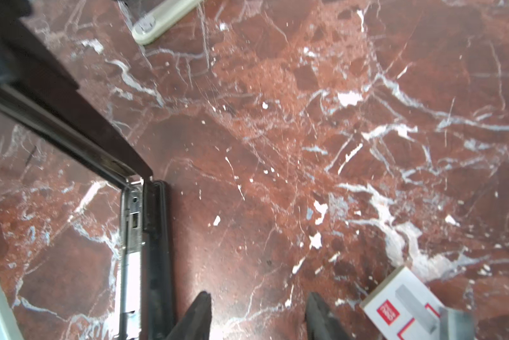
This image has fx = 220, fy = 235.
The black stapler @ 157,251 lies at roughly 0.169 m from the camera.
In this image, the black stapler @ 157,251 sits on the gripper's left.
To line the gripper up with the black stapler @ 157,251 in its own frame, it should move 0.076 m to the left and 0.036 m down.
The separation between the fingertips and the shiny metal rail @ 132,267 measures 0.104 m.
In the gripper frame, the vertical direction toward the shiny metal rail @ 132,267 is down.
